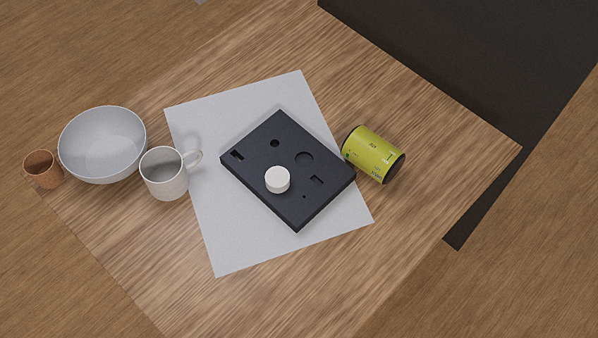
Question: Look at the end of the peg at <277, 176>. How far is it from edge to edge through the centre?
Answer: About 48 millimetres

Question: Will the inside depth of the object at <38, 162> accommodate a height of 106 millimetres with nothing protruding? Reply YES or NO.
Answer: NO

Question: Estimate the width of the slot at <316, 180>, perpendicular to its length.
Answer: About 13 millimetres

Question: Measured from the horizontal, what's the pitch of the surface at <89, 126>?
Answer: About 62°

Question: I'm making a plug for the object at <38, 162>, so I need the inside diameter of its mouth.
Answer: About 55 millimetres

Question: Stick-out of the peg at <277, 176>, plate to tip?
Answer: About 23 millimetres

